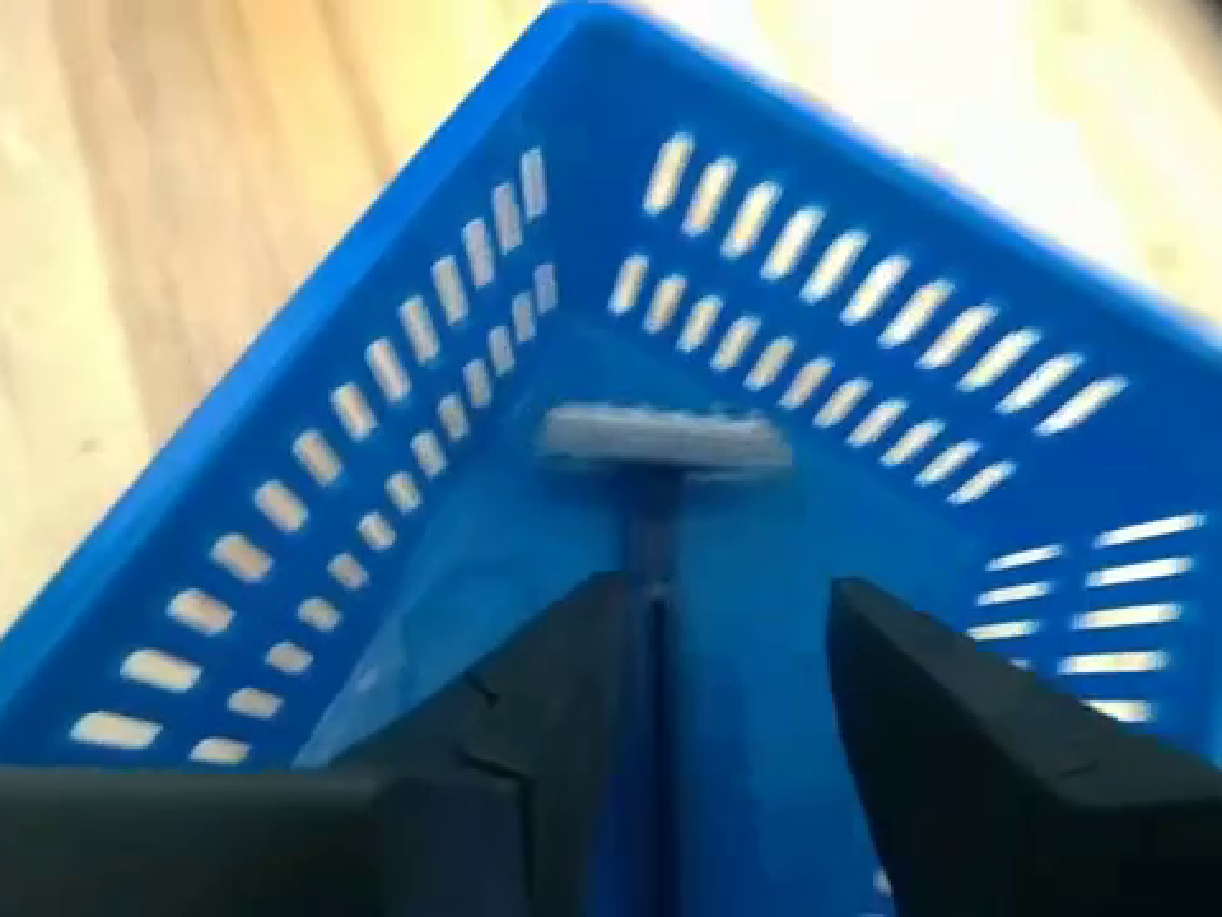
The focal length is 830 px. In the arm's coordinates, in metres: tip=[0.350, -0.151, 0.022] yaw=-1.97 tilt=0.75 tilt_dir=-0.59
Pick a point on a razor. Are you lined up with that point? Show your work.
Razor: at (668, 459)
Going straight down, the gripper lands at: (693, 642)
Offset right in the image ≈ -0.007 m
Offset up in the image ≈ 0.029 m
Image right, in the arm's axes = (cos(yaw), sin(yaw)) = (cos(-1.97), sin(-1.97)) = (-0.389, -0.921)
Image up, in the arm's axes = (-sin(yaw), cos(yaw)) = (0.921, -0.389)
Move = offset right × image right + offset up × image up = -0.007 × (-0.389, -0.921) + 0.029 × (0.921, -0.389) = (0.029, -0.005) m
Goal = tip + move = (0.350, -0.151) + (0.029, -0.005) = (0.379, -0.156) m
Distance to move = √(0.029² + (-0.005)²) = 0.029 m
Lined up (within 0.02 m)? 0.029 ≥ 0.02, so no
